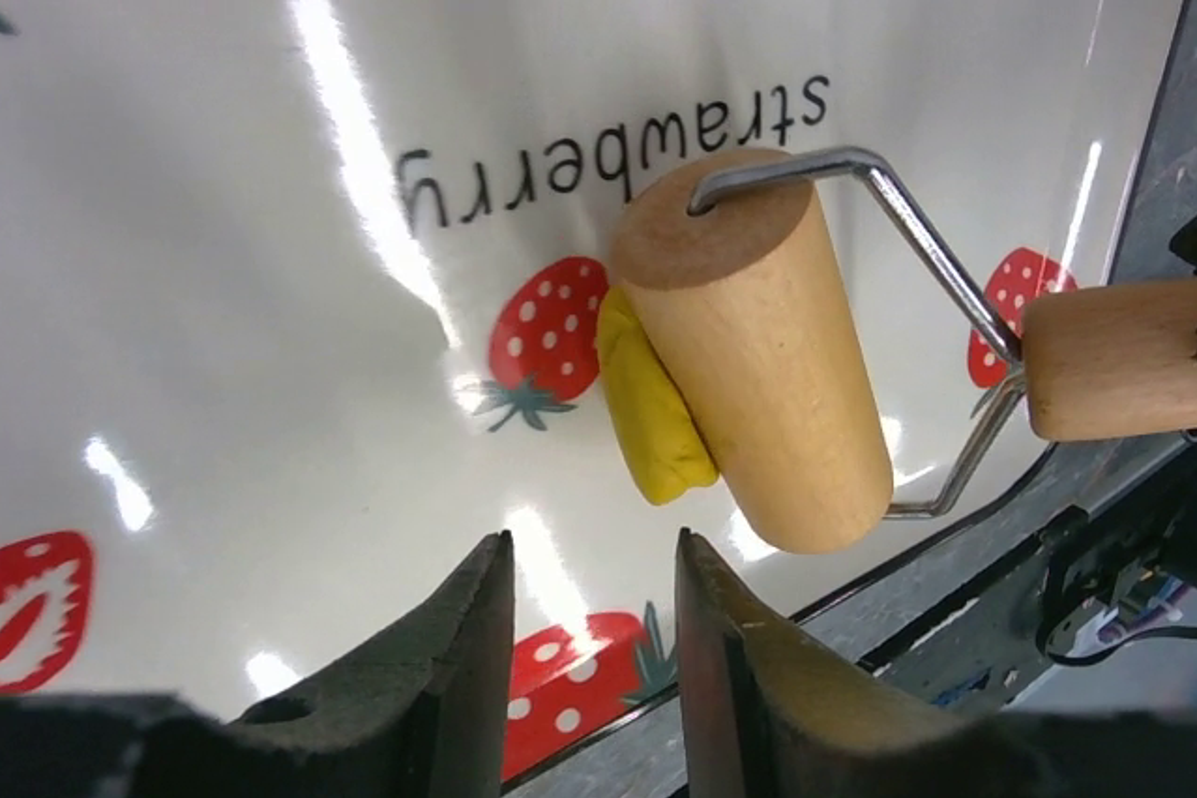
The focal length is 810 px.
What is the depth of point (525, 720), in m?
0.233
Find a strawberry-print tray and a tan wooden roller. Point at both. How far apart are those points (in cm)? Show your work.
Strawberry-print tray: at (205, 233), depth ≈ 13.8 cm
Tan wooden roller: at (729, 272), depth ≈ 14.4 cm
Offset in the image plane ≈ 9.1 cm
Depth offset = 14.4 - 13.8 = 0.6 cm
Total distance = √(offset in the image plane² + depth offset²) = √(9.1² + 0.6²) = 9.1 cm
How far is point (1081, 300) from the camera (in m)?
0.147
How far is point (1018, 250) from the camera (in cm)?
26.2
